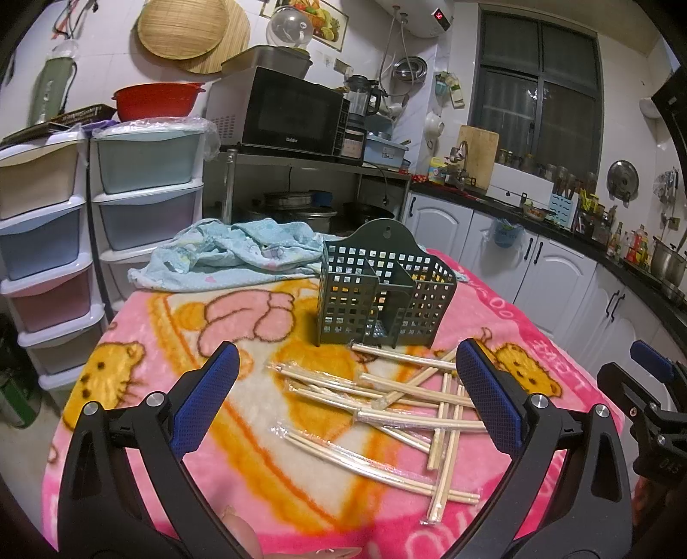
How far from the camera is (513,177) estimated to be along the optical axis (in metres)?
1.587

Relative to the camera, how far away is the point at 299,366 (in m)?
0.301

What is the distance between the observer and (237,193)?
3.569 feet

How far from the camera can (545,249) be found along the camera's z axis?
1.136m

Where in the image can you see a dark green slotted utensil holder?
(384, 293)

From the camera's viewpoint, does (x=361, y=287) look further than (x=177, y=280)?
No

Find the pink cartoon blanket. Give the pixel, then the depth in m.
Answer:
(142, 370), 0.227 m

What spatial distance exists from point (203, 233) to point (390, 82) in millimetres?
1779

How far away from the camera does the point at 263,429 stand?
0.213 meters

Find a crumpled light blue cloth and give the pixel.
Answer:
(232, 254)

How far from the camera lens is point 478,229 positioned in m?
1.366

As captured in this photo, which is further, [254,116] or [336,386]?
[254,116]

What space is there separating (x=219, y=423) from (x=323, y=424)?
103mm

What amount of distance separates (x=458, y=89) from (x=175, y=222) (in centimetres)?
218.4

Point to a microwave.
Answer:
[284, 116]

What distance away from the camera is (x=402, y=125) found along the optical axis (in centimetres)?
172.3

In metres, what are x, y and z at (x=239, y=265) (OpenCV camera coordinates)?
(-0.205, -0.016, 0.495)

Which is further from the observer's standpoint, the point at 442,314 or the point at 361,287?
the point at 442,314

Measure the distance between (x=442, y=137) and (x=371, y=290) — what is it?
2036 mm

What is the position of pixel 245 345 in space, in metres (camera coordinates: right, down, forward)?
(-0.125, 0.092, 0.313)

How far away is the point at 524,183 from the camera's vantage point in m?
1.542
